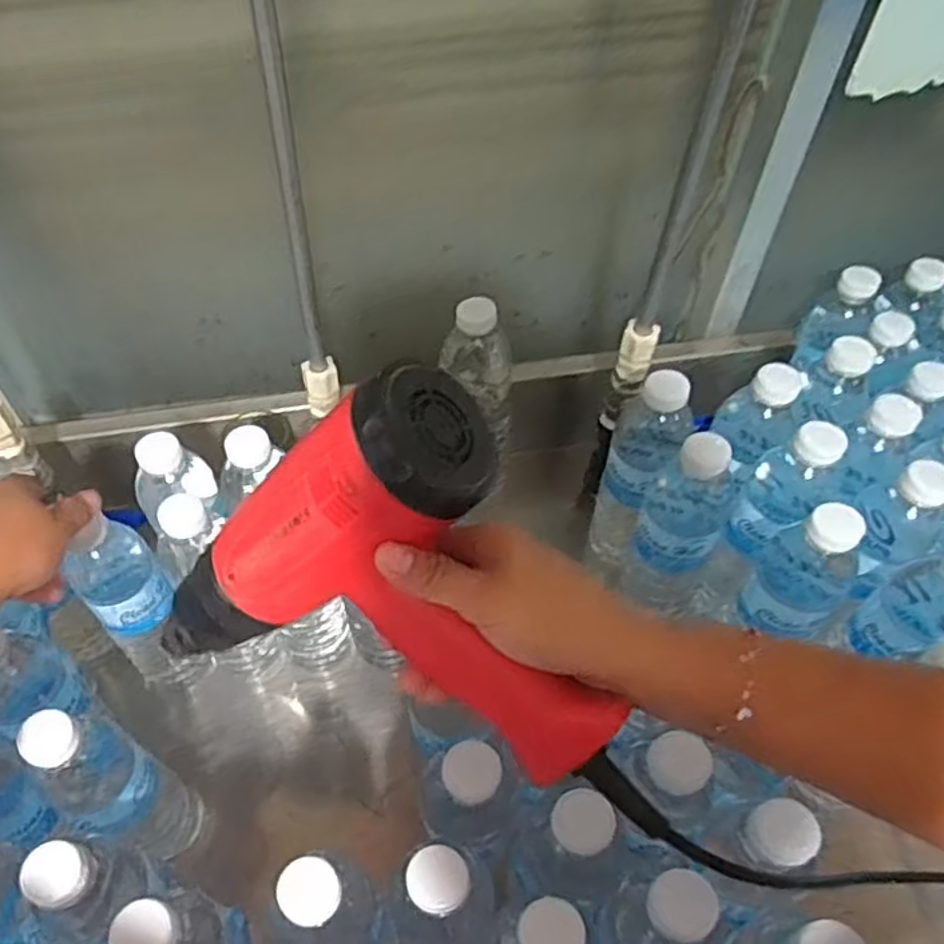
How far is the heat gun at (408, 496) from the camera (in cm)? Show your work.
Edge pixels: (198, 560), (627, 720)
Actual size ≈ 23.9 cm
Apparent size = √((627 - 198)² + (720 - 560)²) = 458 px
Focal length ≈ 750 px
Distance from the camera = focal length · actual size / apparent size = 750 · 23.9 / 458 = 39.1 cm
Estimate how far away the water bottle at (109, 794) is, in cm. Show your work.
Edge pixels: (29, 717), (183, 853)
Actual size ≈ 13.7 cm
Apparent size = √((183 - 29)² + (853 - 717)²) = 205 px
Distance from the camera = focal length · actual size / apparent size = 750 · 13.7 / 205 = 50.1 cm
